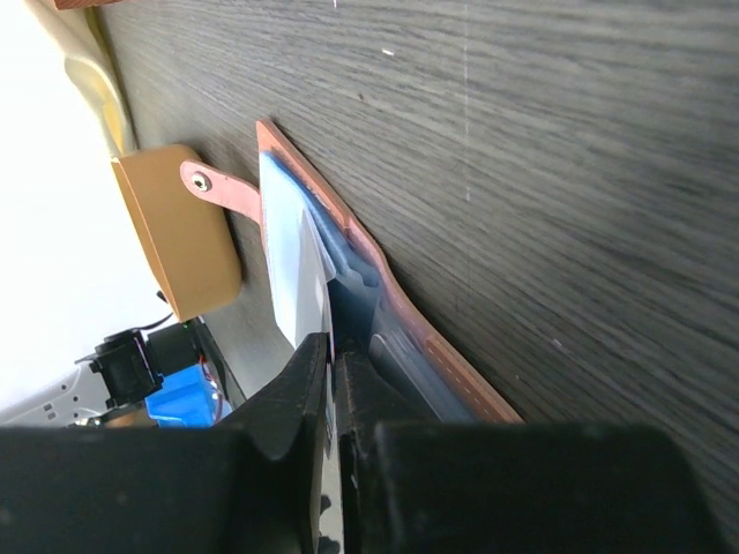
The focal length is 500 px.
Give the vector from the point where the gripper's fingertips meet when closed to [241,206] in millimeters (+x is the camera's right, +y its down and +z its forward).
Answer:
(-45, -52, 72)

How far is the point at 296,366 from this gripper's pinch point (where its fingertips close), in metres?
0.037

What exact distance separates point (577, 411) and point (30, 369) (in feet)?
3.383

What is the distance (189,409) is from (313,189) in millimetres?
960

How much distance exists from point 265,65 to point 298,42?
29mm

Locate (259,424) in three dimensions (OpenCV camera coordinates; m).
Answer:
(-0.018, 0.024, 0.079)

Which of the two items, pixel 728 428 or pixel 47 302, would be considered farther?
pixel 47 302

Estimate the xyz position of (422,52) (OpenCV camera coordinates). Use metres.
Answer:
(0.009, -0.041, 0.091)

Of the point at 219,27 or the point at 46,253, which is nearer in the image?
the point at 219,27

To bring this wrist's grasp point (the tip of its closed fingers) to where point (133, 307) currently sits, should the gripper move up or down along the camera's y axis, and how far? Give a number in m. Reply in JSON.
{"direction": "down", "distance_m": 0.039}

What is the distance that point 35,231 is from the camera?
0.769m

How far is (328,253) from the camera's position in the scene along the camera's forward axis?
0.145 metres

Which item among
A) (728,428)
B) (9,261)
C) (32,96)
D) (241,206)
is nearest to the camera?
(728,428)

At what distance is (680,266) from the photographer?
64mm

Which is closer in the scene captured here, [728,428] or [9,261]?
[728,428]

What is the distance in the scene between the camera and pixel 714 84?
0.054 metres

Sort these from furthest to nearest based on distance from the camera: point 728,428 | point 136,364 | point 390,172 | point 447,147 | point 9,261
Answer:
point 9,261 → point 136,364 → point 390,172 → point 447,147 → point 728,428

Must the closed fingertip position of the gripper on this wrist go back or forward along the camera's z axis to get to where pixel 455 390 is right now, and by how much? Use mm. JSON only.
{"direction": "back", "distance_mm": 34}

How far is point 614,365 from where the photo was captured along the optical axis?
0.078 m

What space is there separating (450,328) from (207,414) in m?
0.997

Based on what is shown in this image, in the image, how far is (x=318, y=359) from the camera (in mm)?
120

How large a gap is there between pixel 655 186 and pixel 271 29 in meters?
0.118

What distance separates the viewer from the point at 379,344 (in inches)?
5.19

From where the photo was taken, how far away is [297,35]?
13.0 centimetres

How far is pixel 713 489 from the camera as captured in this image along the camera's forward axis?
0.071 metres

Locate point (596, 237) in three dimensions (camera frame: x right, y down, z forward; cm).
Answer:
(3.2, -0.6, 7.3)

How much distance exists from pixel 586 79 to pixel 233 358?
1.532 ft
